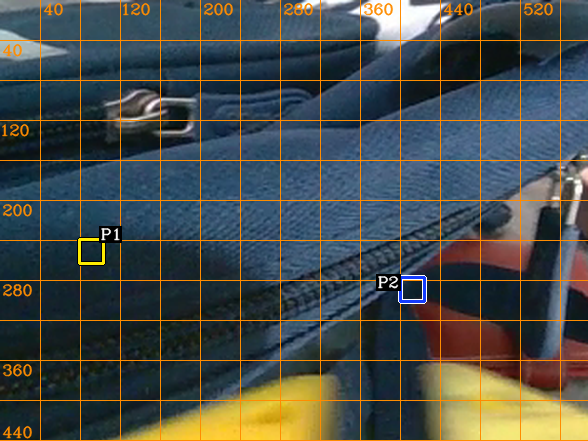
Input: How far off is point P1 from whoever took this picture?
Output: Roughly 4.3 inches.
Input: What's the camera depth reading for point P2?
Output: Around 12.6 inches.
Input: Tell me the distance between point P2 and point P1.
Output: Best guess: 8.9 inches.
